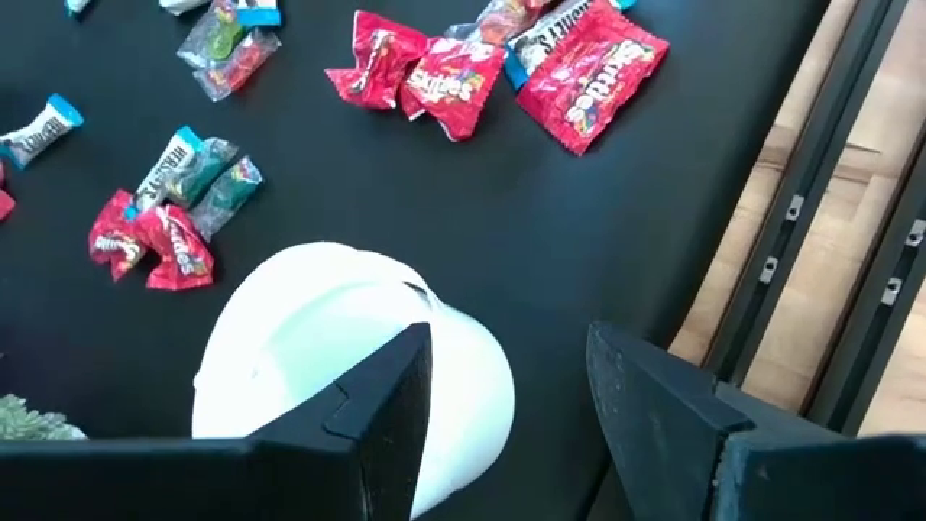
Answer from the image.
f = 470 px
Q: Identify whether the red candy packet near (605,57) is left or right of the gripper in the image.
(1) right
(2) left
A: 1
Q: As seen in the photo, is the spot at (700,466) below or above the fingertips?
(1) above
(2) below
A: 2
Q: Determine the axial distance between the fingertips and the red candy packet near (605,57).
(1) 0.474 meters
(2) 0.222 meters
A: 2
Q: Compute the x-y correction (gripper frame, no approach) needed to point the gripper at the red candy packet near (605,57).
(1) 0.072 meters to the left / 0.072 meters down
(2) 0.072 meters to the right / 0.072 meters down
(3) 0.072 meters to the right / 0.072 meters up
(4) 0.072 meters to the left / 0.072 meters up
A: 3
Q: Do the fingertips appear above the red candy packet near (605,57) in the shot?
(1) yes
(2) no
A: 2
